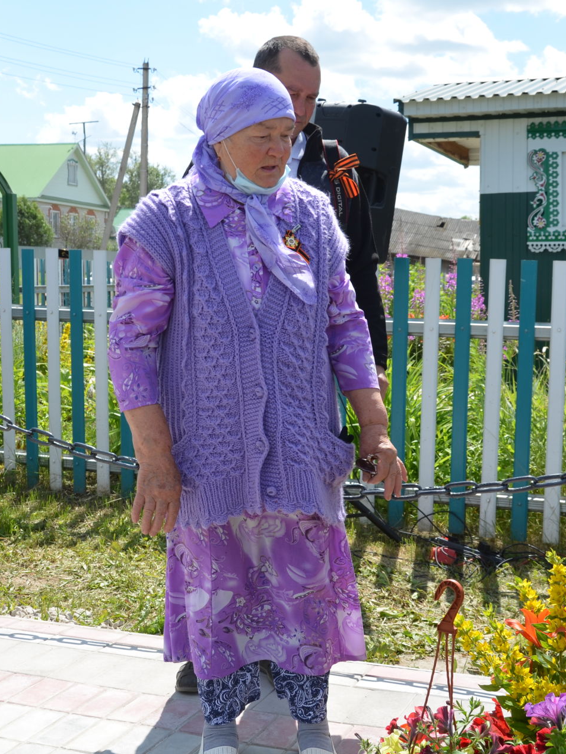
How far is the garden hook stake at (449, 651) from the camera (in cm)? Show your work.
Edge pixels: (460, 583), (448, 725)
Real size ~ 32.5 cm
Apparent size = sqrt((460 - 448)**2 + (725 - 583)**2) = 143 px
Focal length ~ 940 px
Distance from the camera = focal length * real size / apparent size = 940 * 32.5 / 143 = 213.6 cm
